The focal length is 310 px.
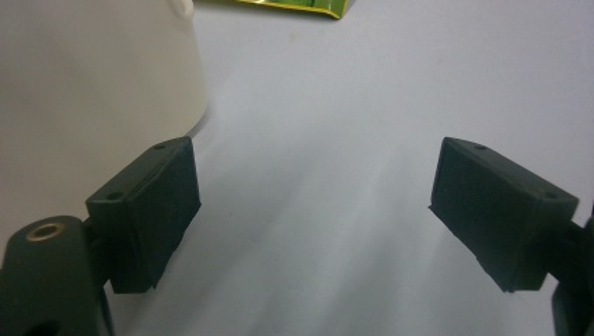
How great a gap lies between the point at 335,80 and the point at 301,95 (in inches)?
0.86

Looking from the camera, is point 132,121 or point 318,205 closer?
point 132,121

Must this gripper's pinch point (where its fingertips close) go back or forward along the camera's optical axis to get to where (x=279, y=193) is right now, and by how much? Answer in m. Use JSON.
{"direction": "forward", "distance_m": 0.021}

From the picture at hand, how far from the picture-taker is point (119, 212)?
6.4 centimetres

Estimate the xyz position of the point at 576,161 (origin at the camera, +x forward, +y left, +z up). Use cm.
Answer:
(14.0, -12.9, 0.3)

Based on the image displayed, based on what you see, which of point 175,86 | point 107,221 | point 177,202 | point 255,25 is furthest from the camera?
point 255,25

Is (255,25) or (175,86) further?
(255,25)

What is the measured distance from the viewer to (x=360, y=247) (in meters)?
0.117

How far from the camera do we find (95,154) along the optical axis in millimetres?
99

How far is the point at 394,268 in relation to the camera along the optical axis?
113 mm

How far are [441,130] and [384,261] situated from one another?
0.073 m

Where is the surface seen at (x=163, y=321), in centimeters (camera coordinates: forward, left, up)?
(10.3, 4.6, -5.2)

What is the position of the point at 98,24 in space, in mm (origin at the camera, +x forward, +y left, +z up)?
(77, 51, 37)

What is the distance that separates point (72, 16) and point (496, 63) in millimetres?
200

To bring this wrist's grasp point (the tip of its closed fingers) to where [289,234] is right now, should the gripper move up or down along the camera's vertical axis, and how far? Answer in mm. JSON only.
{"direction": "down", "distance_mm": 31}

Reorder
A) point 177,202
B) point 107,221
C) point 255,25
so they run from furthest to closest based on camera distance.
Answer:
point 255,25 > point 177,202 > point 107,221

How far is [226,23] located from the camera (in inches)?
7.59

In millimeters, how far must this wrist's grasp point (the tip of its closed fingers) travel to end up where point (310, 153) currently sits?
33

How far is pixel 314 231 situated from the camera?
0.120 m

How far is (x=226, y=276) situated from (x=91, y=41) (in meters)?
0.084

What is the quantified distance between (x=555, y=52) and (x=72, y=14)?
237 millimetres

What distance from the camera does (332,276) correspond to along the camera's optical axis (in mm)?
111

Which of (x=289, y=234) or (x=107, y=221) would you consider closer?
(x=107, y=221)

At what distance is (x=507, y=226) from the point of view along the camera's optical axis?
71 mm

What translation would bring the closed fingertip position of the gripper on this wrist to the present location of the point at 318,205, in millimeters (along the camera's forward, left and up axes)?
(19, -4, -20)

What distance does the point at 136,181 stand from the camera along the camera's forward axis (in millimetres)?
71

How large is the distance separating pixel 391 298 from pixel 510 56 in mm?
162
